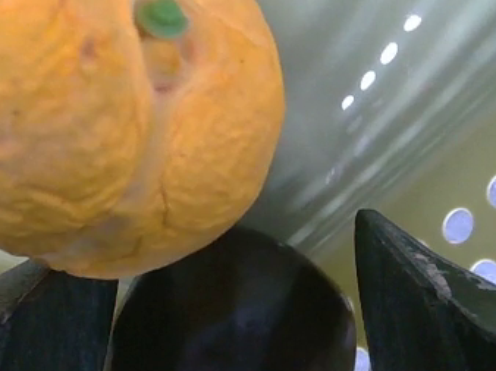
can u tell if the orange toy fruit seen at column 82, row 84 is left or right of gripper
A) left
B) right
A)

